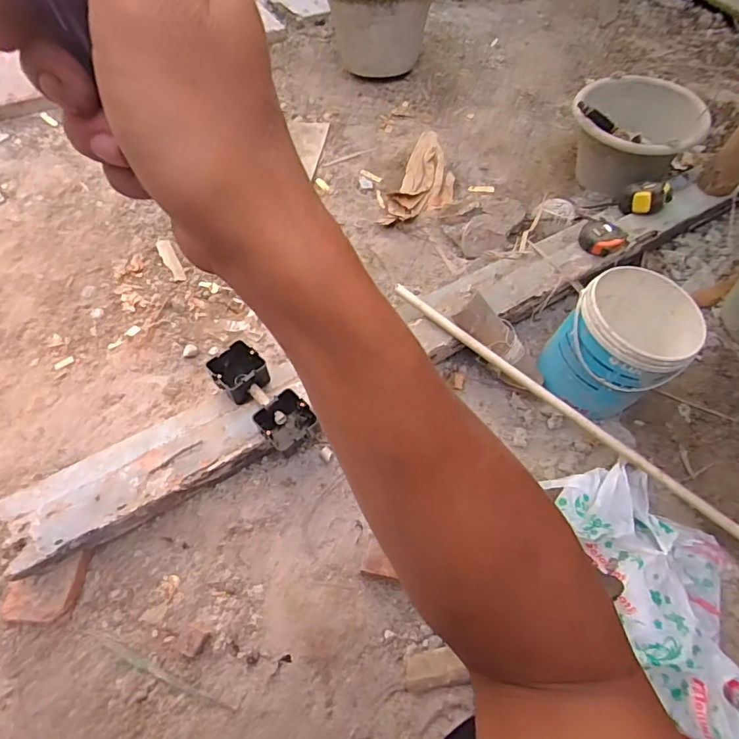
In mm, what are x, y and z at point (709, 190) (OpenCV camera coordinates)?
(695, -365, 1024)

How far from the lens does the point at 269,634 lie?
0.64 metres

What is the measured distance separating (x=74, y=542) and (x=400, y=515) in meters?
0.59

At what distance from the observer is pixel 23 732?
59.0 centimetres

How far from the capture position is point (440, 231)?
103.5cm

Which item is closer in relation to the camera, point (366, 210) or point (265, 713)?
point (265, 713)

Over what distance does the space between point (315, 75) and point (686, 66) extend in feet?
3.51

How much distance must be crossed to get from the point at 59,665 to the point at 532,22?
195.1 centimetres

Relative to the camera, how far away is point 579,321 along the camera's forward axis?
2.404 ft

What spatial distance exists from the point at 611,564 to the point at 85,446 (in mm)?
764

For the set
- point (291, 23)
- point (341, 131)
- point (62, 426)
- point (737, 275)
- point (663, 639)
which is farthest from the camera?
point (291, 23)

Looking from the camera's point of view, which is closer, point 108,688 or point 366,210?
point 108,688

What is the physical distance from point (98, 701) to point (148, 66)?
73.1 centimetres

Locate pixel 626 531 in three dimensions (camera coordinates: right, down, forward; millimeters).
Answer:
(331, 209, 645)

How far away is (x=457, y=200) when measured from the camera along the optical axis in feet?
3.51

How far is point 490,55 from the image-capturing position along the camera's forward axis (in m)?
1.44

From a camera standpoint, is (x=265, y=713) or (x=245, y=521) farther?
(x=245, y=521)

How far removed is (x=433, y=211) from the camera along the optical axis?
3.482 ft

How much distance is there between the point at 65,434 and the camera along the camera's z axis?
772mm

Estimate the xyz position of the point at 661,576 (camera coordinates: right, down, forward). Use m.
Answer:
(0.363, 0.258, 0.623)

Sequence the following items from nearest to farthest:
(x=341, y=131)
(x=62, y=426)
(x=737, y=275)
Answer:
(x=62, y=426) < (x=737, y=275) < (x=341, y=131)

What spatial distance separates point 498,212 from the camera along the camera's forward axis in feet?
3.38

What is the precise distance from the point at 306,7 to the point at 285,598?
1.62 m
